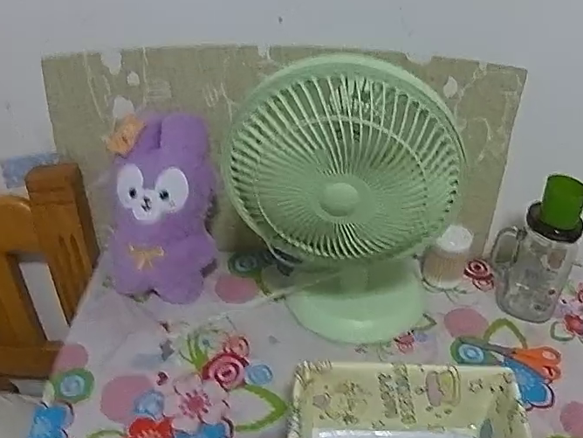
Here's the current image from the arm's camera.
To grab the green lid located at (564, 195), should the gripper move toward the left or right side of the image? right
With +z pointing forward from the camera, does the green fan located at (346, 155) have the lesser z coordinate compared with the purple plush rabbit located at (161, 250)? yes
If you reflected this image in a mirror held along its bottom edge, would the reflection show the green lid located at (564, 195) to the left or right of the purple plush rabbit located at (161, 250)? right
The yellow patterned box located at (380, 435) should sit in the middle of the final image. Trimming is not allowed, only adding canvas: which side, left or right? right
